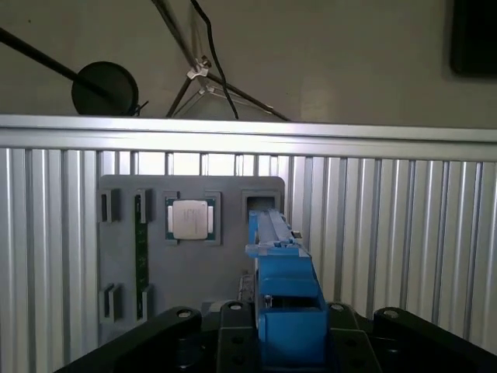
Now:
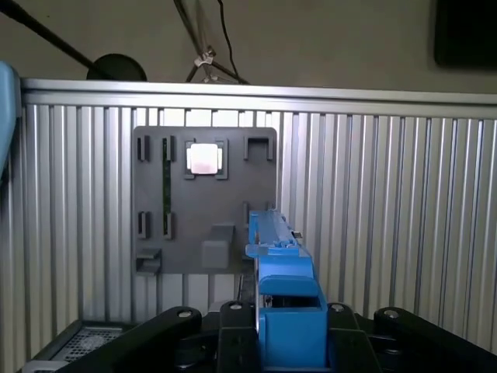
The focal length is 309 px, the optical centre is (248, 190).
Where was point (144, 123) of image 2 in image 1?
[113, 171]
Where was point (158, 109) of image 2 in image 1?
[131, 152]
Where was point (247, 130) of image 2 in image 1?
[246, 180]
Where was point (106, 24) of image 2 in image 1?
[93, 30]
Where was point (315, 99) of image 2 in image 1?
[334, 139]
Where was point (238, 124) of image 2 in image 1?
[235, 172]
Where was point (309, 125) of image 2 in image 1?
[326, 172]
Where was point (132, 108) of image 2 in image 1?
[97, 151]
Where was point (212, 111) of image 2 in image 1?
[201, 155]
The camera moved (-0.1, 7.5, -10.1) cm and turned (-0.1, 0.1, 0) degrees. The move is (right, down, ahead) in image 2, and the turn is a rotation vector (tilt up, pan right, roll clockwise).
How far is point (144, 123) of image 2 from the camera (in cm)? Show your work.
In image 1: (113, 171)
Lens distortion: small
With the camera's turn undone = (113, 171) rotated by (0.1, -0.1, 0) degrees = (112, 170)
Shift in y = 170 - 123 = 47 px
Pixels from centre = 170 - 190 = -20 px
Depth = (focal length * move down - pixels from centre * move ahead) / shift = (309 * 7.5 - (-20) * (-10.1)) / 47 = (2317.5 - 202) / 47 = 2115.5 / 47 = 45.0 cm
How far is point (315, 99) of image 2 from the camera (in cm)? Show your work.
In image 1: (334, 139)
Lens distortion: small
With the camera's turn undone = (334, 139) rotated by (0.1, -0.1, 0) degrees = (333, 138)
Shift in y = 138 - 99 = 39 px
Pixels from centre = 138 - 190 = -52 px
Depth = (focal length * move down - pixels from centre * move ahead) / shift = (309 * 7.5 - (-52) * (-10.1)) / 39 = (2317.5 - 525.2) / 39 = 1792.3 / 39 = 46.0 cm
